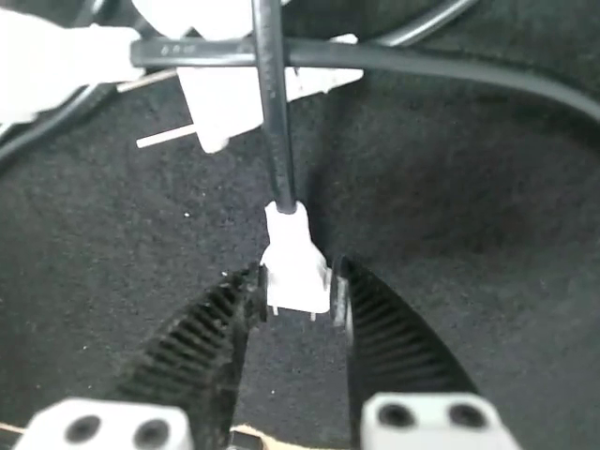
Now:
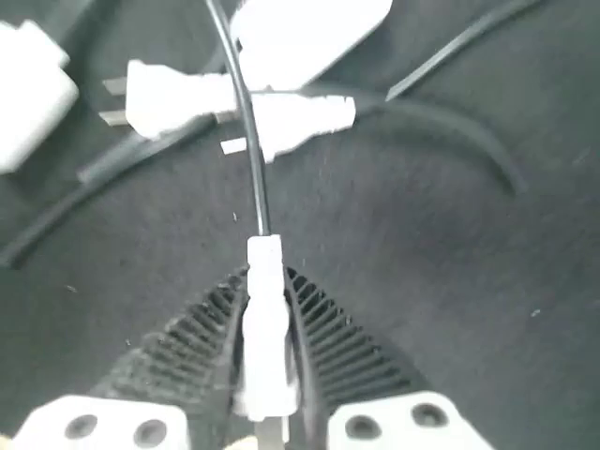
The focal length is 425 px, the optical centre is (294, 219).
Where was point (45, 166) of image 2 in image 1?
out of view
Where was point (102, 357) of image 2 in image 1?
[58, 361]
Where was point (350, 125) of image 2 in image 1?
[349, 80]
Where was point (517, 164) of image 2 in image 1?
out of view
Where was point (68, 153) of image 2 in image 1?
out of view
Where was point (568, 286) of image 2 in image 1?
out of view
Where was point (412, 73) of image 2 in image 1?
out of view
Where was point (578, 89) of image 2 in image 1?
out of view
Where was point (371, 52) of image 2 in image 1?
out of view
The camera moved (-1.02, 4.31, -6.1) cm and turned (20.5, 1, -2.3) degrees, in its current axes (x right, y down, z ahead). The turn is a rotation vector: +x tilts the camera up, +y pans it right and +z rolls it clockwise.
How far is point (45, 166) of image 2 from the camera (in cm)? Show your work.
Same point in image 1: out of view, so can't triangulate
Estimated depth ≈ 17.8 cm
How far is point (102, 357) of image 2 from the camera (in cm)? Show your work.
Same point in image 1: (58, 361)
Lens distortion: small
Corrected for the turn = (58, 361) rotated by (-20.5, -1, 2.3) degrees = (-15, 553)
Shift in y = 553 - 357 = 196 px
Pixels from centre = 553 - 219 = 334 px
Depth = (focal length · move down - pixels from centre · move ahead) / shift = (425 · 4.31 - 334 · (-6.1)) / 196 = (1831.75 - (-2037.4)) / 196 = 3869.15 / 196 = 19.7 cm
